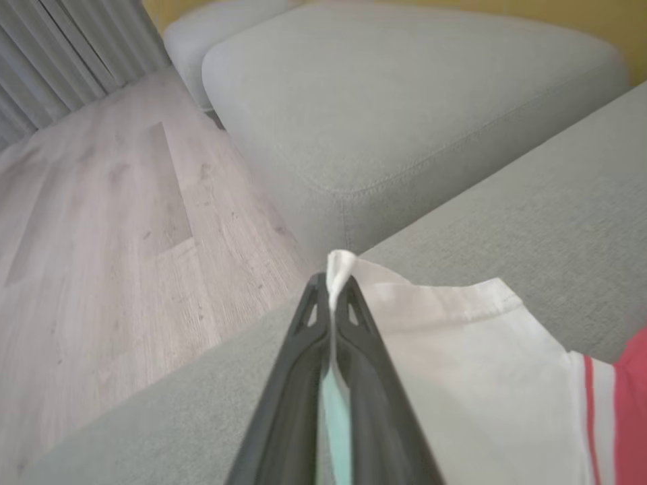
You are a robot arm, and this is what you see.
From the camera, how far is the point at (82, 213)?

About 1360 millimetres.

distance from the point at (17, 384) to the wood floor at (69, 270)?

About 400 millimetres.

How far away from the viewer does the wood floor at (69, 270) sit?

About 1099 millimetres.

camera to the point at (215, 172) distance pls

About 1265 millimetres.

